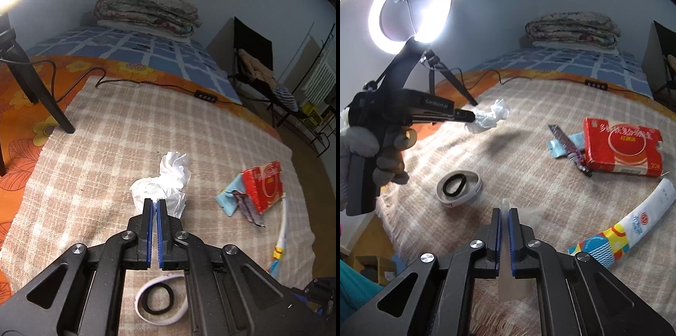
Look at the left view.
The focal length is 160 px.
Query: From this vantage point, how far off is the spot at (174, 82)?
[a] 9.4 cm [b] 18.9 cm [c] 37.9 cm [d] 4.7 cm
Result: [c]
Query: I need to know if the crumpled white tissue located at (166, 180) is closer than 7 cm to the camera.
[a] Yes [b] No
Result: [b]
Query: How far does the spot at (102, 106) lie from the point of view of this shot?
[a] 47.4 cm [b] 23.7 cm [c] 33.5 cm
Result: [b]
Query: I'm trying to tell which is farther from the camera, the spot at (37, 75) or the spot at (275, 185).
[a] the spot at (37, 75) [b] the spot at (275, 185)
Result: [b]
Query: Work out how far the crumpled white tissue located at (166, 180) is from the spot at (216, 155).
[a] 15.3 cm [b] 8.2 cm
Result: [a]
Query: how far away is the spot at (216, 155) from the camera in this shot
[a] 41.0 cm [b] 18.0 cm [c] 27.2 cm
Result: [c]
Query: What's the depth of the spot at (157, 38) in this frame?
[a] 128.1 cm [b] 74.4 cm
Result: [b]
